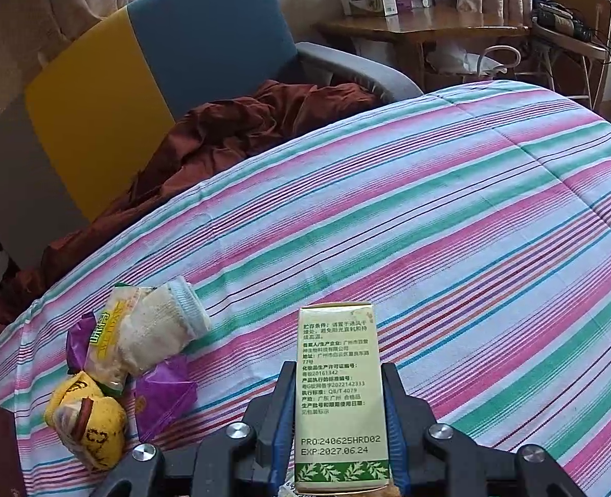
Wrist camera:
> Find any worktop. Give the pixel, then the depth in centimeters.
(497, 215), 22.0 cm
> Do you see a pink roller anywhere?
no
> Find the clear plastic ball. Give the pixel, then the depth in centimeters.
no clear plastic ball in this image
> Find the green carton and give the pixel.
(340, 390)
